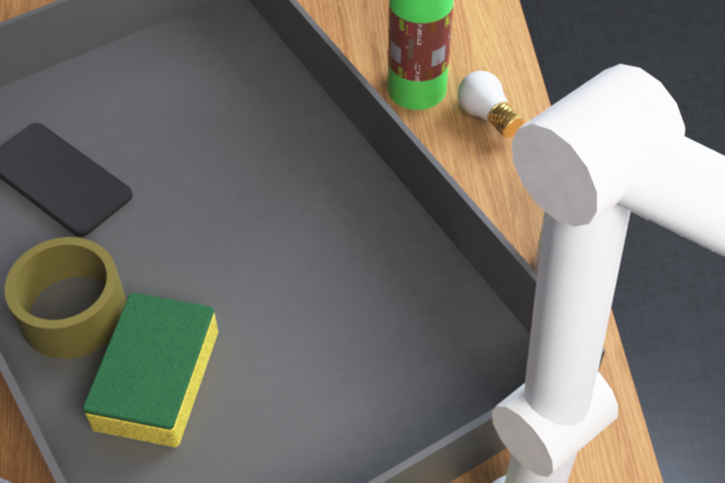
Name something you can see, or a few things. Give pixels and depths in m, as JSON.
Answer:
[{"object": "bulb", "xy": [488, 103], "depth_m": 1.061}]

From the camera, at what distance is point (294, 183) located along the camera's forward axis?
3.423ft

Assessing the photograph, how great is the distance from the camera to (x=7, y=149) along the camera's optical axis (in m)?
1.060

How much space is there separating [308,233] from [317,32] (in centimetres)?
20.1

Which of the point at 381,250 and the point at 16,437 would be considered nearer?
the point at 16,437

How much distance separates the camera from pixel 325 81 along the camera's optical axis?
1.102 m

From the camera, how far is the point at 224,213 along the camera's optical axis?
3.352ft

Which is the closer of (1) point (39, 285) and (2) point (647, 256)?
(1) point (39, 285)

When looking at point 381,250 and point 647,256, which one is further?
point 647,256

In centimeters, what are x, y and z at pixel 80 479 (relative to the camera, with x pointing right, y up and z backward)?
(-22.1, -18.7, -86.6)

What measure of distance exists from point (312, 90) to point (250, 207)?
0.159 metres

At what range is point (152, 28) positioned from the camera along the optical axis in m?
1.170

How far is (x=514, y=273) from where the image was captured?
3.004 ft

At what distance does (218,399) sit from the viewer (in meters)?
0.907

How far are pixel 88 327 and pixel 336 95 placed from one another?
34.7 cm

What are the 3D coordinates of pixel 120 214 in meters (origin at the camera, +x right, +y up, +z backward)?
(-0.224, 0.025, -1.022)

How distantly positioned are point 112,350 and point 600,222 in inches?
19.62

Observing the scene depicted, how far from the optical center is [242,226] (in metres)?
1.013
